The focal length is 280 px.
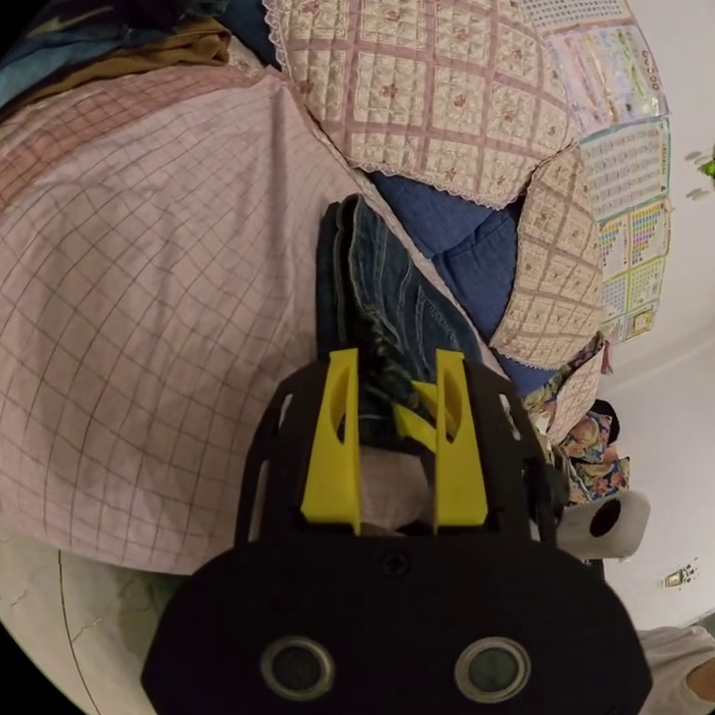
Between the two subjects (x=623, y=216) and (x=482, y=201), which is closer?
(x=482, y=201)

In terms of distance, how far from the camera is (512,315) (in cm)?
157.3

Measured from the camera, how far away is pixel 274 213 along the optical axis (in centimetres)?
49.2

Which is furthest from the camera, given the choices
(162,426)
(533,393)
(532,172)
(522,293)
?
(533,393)

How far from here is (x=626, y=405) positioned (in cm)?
337.1

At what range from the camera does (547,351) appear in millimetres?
1933

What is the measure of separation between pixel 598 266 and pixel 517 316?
0.844 meters

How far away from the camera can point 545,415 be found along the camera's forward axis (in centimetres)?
264.5

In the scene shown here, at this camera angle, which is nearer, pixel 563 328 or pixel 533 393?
pixel 563 328

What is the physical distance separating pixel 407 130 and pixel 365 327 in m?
0.894

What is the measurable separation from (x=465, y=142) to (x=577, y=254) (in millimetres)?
1162

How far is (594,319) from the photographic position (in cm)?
186.7

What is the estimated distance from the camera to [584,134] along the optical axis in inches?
47.18

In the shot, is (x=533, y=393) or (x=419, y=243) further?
(x=533, y=393)

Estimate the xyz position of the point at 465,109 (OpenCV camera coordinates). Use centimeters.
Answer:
(38.9, -100.4, 77.7)

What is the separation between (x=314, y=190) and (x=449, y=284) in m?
1.100

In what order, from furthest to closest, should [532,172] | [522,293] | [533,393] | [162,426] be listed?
[533,393] > [522,293] > [532,172] > [162,426]

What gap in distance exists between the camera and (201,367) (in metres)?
0.323

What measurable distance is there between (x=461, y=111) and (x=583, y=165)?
3.346 feet

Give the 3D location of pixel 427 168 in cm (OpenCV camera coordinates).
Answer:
(25.6, -76.6, 93.5)

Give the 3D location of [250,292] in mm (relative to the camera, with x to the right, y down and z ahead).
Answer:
(-166, -97, 406)

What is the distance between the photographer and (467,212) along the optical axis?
1149mm

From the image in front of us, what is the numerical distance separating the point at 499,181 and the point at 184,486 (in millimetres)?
1531
